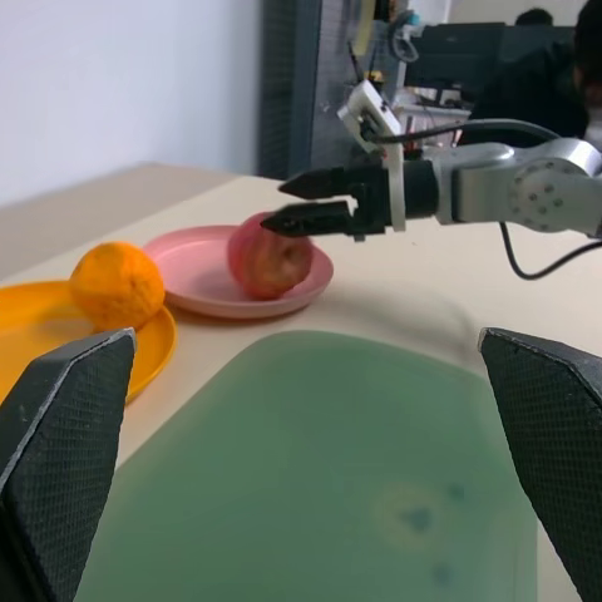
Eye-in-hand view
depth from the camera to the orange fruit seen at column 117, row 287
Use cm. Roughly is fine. 36 cm
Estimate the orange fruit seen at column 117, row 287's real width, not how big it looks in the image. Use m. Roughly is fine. 0.06 m
